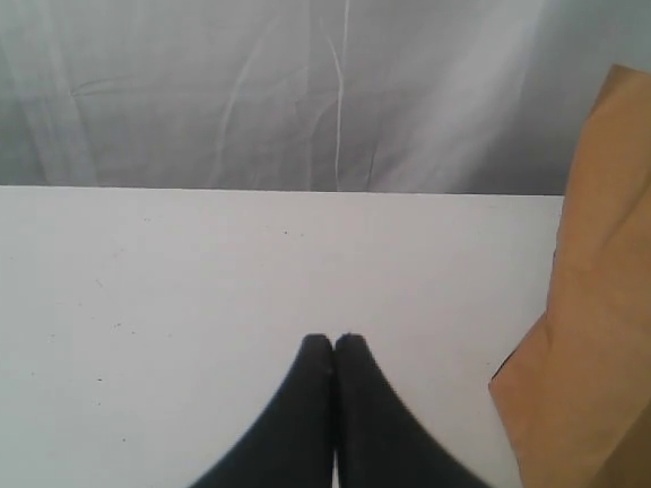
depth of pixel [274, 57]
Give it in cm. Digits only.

66.3

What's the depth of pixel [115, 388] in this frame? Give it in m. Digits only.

0.434

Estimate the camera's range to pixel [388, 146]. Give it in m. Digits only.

0.755

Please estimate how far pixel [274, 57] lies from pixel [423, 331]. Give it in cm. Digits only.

37.4

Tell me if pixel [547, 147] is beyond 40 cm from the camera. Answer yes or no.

yes

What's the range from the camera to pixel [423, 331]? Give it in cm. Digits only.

50.6

